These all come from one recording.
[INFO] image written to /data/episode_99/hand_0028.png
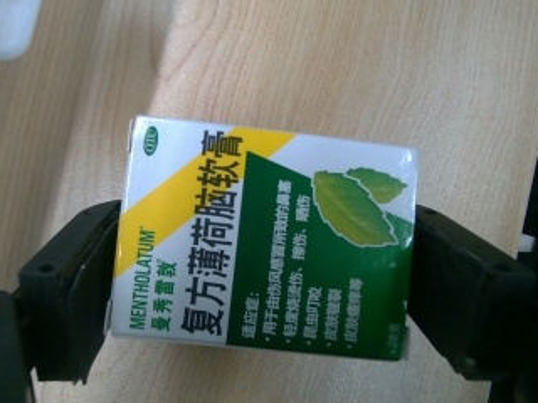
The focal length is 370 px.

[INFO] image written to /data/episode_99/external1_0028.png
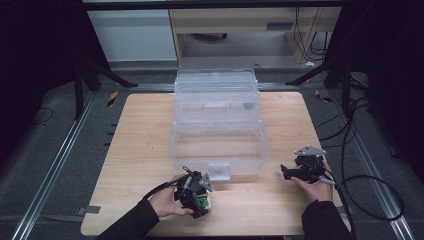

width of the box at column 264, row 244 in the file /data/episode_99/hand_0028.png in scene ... 56 mm.
